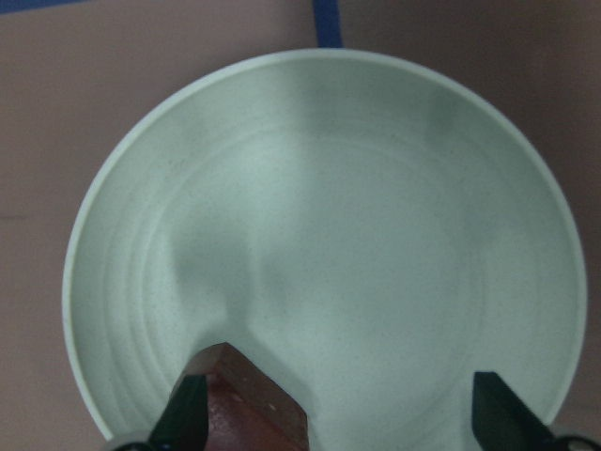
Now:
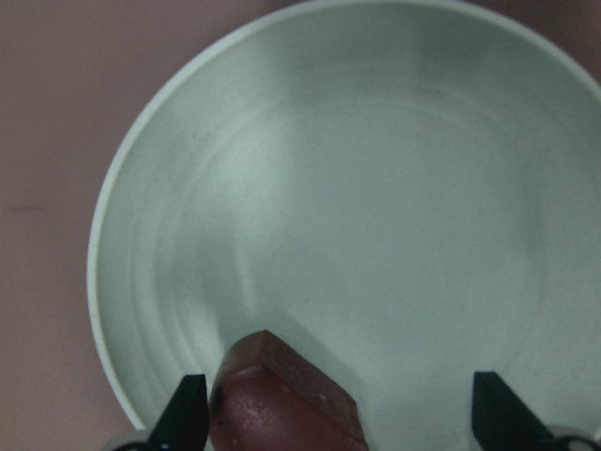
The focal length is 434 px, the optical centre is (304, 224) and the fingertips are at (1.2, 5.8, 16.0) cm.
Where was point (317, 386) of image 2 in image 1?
[269, 397]
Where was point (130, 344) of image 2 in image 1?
[98, 349]
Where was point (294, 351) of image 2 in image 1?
[251, 364]
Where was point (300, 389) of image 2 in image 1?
[251, 398]
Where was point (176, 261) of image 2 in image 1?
[147, 274]
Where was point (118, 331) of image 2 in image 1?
[89, 337]
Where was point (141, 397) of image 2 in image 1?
[105, 399]
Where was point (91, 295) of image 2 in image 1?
[65, 302]
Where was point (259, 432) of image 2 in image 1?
[210, 436]
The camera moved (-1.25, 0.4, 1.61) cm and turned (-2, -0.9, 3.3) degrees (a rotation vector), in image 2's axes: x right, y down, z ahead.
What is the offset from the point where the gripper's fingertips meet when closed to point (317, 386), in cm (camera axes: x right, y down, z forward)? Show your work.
Same point in image 1: (269, 397)
Lens distortion: small
With the camera's turn undone = (269, 397) rotated by (2, 0.9, -3.3) degrees = (286, 381)
Shift in x = 286 - 317 = -31 px
Pixels from centre = 286 - 304 = -18 px
Depth = (focal length * move right - pixels from centre * move ahead) / shift = (434 * (-1.25) - (-18) * 1.61) / (-31) = (-542.5 - (-28.98)) / (-31) = -513.52 / (-31) = 16.6 cm
Right of the camera = (x - centre x) * depth / focal length = (317 - 304) * 16.6 / 434 = 0.5 cm
Down from the camera = (y - centre y) * depth / focal length = (386 - 224) * 16.6 / 434 = 6.2 cm
From the fingertips = (right, down, depth) - fingertips = (0.5, 6.2, 16.6) - (1.2, 5.8, 16.0) = (-0.7, 0.4, 0.6) cm
Between the fingers? yes
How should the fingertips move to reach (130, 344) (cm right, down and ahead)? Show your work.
Same point in image 1: (98, 349)
Lens distortion: small
With the camera's turn undone = (98, 349) rotated by (2, 0.9, -3.3) degrees = (115, 343)
Shift in x = 115 - 130 = -15 px
Pixels from centre = 115 - 304 = -189 px
Depth = (focal length * move right - pixels from centre * move ahead) / shift = (434 * (-1.25) - (-189) * 1.61) / (-15) = (-542.5 - (-304.29)) / (-15) = -238.21 / (-15) = 15.9 cm
Right of the camera = (x - centre x) * depth / focal length = (130 - 304) * 15.9 / 434 = -6.4 cm
Down from the camera = (y - centre y) * depth / focal length = (344 - 224) * 15.9 / 434 = 4.4 cm
From the fingertips = (right, down, depth) - fingertips = (-6.4, 4.4, 15.9) - (1.2, 5.8, 16.0) = (-7.6, -1.4, -0.1) cm
Between the fingers? no
